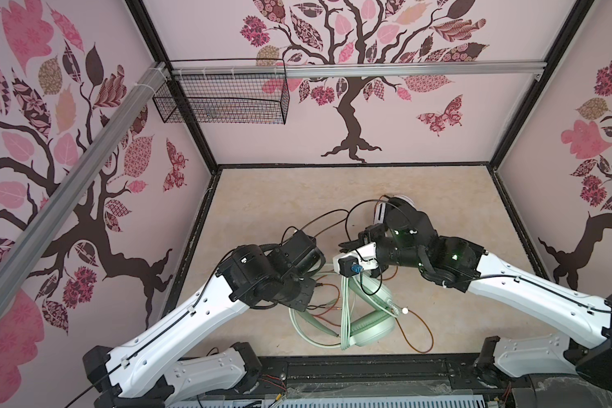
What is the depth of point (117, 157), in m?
0.744
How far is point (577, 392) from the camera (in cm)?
73.6
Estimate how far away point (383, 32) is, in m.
0.872
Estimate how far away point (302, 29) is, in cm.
86.0
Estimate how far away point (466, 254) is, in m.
0.504
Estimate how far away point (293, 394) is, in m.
0.731
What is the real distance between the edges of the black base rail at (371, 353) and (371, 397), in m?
0.097
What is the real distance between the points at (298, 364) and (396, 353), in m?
0.263
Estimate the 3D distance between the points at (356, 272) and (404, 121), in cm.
75.8
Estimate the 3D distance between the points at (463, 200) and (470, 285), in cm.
67.8
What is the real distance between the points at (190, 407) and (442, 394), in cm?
61.6
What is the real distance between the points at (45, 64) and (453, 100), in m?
1.094
